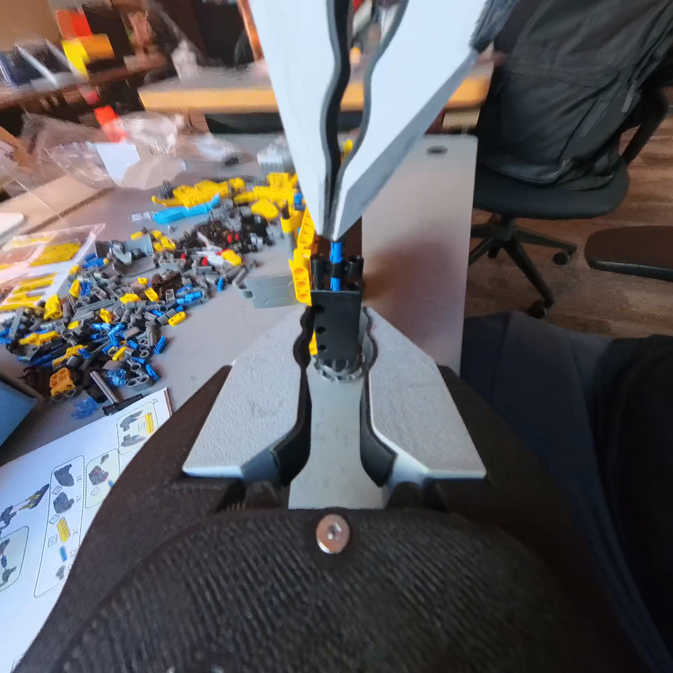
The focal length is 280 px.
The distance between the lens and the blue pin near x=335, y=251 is 11.7 centimeters.
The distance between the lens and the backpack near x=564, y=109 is 69.4 centimeters.
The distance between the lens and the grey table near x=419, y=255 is 29.6 centimeters.
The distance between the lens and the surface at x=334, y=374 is 18.4 centimeters.
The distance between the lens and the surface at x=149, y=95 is 64.4 centimeters.
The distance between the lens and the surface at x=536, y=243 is 118.2 centimeters.
